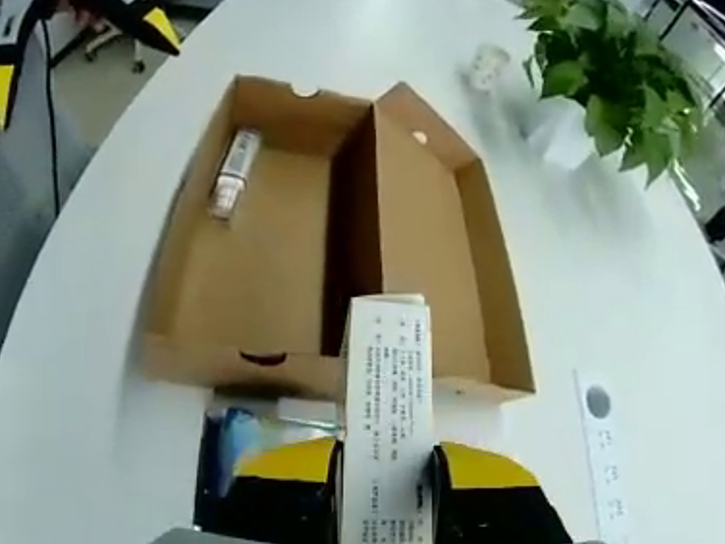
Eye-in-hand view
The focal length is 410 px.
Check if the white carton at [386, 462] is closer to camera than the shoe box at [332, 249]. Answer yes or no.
Yes.
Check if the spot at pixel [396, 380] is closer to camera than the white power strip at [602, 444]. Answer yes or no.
Yes.
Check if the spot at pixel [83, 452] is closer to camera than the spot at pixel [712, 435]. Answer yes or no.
Yes.
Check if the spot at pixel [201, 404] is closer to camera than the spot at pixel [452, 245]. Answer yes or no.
Yes.
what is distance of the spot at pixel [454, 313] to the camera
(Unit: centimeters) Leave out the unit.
36.6
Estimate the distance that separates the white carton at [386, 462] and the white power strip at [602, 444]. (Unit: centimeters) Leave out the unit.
38.6
